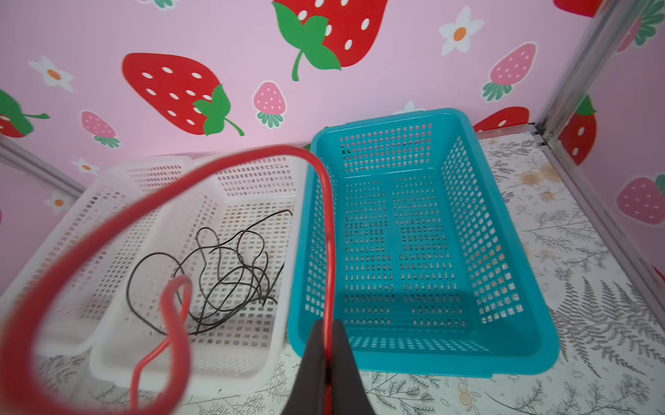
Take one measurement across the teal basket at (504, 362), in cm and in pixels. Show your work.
True size ≈ 35.2 cm
Opposite edges: (415, 112), (453, 375)
Size in the image = √((453 − 415)² + (375 − 112)²) = 266 px
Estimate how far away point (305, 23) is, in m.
0.36
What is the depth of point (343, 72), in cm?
41.9
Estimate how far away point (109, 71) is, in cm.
42.6
